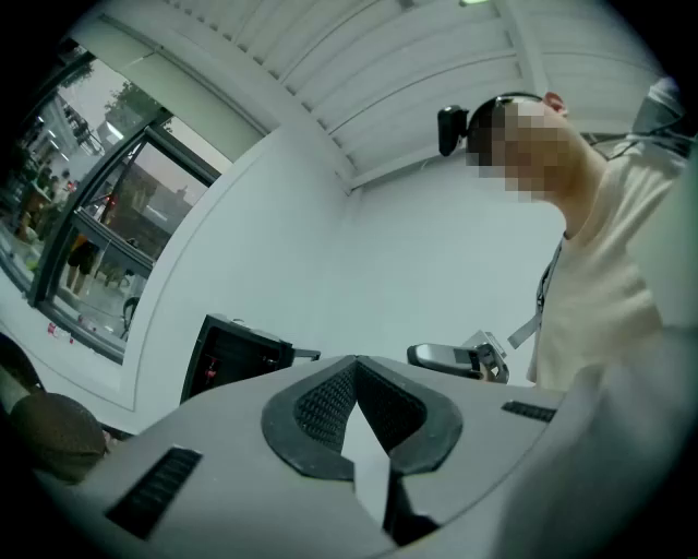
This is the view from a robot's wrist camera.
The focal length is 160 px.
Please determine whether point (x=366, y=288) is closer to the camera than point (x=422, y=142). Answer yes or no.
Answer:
Yes.
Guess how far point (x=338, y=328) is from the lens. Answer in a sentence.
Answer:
From the viewpoint of this photo, point (x=338, y=328) is 1.059 metres away.
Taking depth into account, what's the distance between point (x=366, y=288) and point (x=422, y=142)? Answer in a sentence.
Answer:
The straight-line distance between point (x=366, y=288) and point (x=422, y=142) is 1.497 metres.
